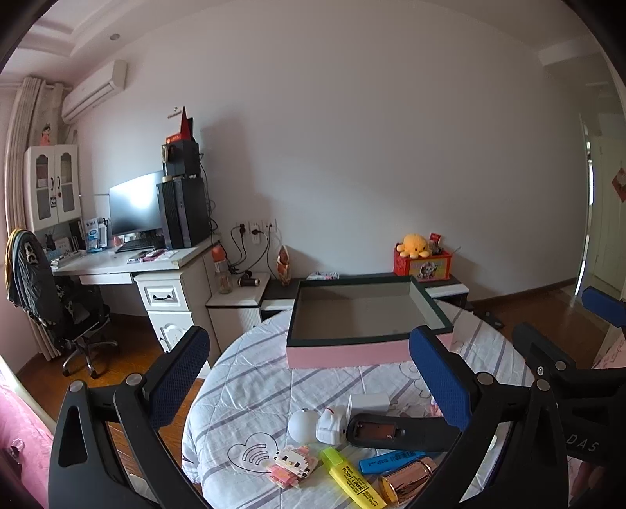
The segment joining the surface at <155, 88> and the surface at <279, 157> has a length of four feet.
Measured from the camera, the surface at <183, 248> is four feet away.
Straight-line distance, the surface at <342, 130> to the surface at <481, 321>: four feet.
The camera is separated from the surface at <265, 250> by five feet.
Relative to the camera, the surface at <155, 88> sits at a depth of four feet.
The surface at <342, 130> has a depth from the camera of four feet.
